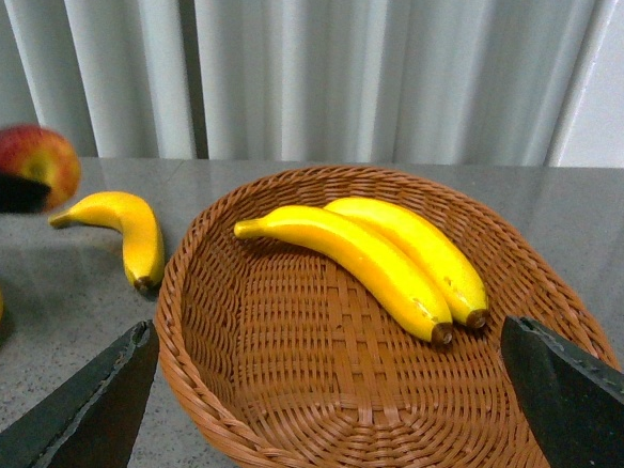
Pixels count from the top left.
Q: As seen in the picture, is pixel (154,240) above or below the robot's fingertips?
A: above
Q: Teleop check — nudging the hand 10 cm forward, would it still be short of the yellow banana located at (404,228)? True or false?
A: true
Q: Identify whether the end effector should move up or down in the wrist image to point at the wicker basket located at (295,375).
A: down
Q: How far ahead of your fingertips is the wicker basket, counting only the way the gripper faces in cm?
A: approximately 11.3 cm
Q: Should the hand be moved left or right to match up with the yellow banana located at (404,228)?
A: right
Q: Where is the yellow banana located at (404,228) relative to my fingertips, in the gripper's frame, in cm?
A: 9.5 cm right, 10.8 cm down and 24.2 cm forward
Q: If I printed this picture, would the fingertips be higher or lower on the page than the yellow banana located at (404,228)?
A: lower
